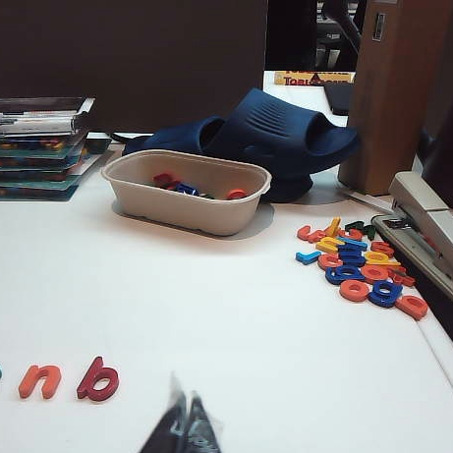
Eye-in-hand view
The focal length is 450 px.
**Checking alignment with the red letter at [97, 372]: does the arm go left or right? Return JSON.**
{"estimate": "left"}

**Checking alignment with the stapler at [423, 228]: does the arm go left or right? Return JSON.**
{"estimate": "right"}

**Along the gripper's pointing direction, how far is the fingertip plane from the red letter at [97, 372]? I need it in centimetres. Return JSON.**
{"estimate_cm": 14.3}

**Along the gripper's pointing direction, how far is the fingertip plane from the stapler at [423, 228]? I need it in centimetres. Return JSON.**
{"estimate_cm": 30.5}

